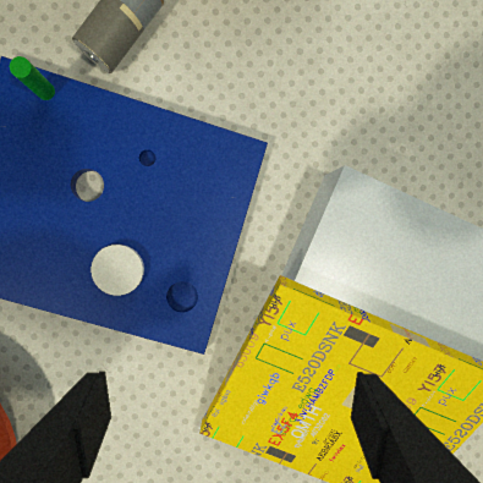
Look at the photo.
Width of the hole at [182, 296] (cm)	1.9 cm
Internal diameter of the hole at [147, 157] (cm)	1.0 cm
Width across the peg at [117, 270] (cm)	2.9 cm
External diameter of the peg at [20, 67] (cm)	1.0 cm
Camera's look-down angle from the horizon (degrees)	85°
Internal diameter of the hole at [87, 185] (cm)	1.9 cm
